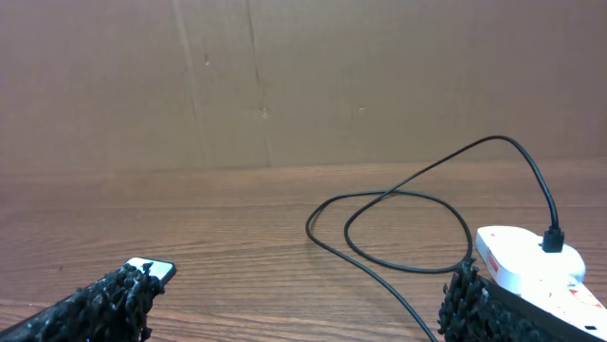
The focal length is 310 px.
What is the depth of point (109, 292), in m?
0.074
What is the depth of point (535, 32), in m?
0.479
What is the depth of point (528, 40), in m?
0.485
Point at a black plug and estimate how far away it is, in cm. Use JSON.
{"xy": [553, 242], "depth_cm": 27.3}
